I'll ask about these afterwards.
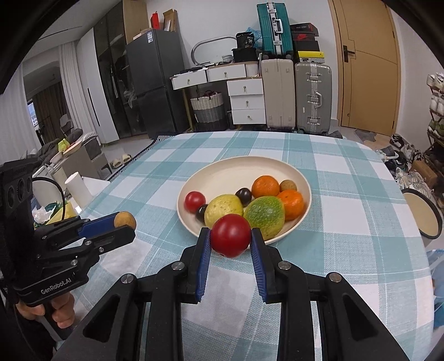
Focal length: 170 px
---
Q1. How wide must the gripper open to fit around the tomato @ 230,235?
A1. 2.8 centimetres

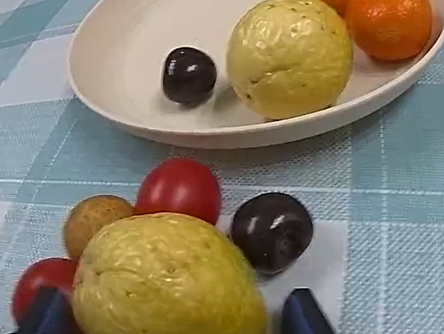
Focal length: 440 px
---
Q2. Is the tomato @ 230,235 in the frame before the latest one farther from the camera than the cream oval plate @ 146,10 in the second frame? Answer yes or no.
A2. no

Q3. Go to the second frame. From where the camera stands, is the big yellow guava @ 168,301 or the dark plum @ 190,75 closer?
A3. the big yellow guava

